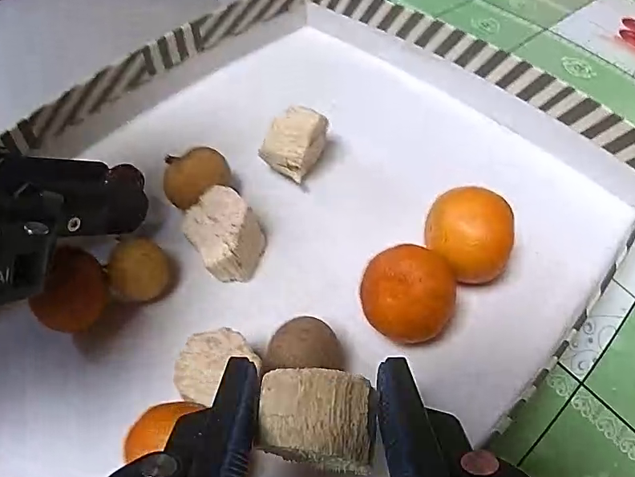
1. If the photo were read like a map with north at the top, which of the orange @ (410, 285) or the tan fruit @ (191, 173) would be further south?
The orange.
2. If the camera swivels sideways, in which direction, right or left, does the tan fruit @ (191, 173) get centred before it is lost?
Left.
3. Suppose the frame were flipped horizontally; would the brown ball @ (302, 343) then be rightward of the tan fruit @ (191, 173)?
No.
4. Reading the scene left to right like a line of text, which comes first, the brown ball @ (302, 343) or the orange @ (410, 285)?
The brown ball.
